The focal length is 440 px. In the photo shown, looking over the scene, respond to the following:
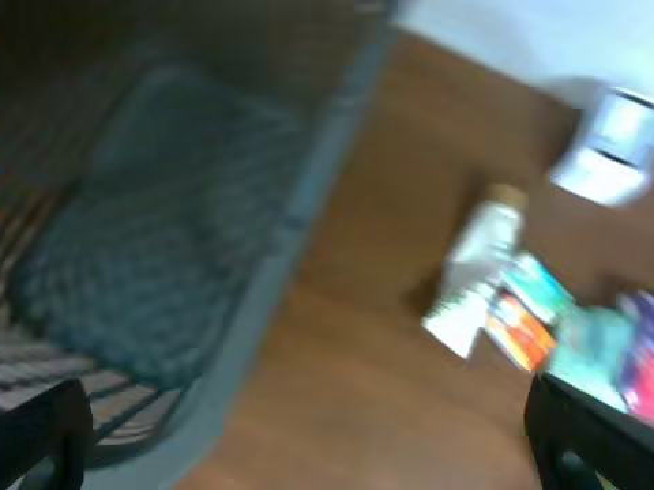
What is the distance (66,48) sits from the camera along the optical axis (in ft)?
1.31

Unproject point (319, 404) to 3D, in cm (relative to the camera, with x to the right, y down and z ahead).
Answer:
(-0.9, 17.9, 49.3)

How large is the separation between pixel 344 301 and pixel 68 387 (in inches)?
17.90

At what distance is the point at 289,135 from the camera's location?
0.55 m

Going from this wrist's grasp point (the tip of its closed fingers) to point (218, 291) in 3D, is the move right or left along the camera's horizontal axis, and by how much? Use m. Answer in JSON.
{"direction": "left", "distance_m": 0.115}

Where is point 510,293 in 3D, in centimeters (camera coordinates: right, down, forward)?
(22.0, 5.8, 53.8)

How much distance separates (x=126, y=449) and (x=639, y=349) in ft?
1.80

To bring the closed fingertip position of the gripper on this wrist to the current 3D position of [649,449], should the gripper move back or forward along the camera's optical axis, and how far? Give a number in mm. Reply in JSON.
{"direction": "back", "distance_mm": 28}

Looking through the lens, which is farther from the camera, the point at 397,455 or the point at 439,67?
the point at 439,67

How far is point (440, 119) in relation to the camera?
63.2 cm

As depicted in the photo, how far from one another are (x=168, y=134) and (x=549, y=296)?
50.2cm

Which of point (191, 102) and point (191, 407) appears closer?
point (191, 407)

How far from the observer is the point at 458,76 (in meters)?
0.66

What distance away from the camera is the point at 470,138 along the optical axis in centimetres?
63.0

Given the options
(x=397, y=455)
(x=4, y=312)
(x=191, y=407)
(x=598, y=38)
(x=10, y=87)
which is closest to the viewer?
(x=191, y=407)

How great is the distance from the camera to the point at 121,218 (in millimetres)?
489

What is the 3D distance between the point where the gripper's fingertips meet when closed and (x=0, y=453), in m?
0.06

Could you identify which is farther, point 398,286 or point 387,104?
point 387,104

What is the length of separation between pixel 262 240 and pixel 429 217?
225mm

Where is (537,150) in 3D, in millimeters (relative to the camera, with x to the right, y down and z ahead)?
(301, -136, 641)

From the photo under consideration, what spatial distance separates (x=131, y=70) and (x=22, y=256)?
0.24 metres

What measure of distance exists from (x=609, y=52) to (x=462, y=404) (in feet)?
1.58

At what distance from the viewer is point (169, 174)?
0.51 m

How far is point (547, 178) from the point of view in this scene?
0.63 metres

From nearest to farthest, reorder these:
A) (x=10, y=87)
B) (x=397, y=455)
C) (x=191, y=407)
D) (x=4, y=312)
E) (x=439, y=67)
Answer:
(x=191, y=407)
(x=10, y=87)
(x=4, y=312)
(x=397, y=455)
(x=439, y=67)

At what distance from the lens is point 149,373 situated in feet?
1.48

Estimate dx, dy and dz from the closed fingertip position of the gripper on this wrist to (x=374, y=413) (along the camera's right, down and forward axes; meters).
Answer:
(0.057, 0.156, 0.404)
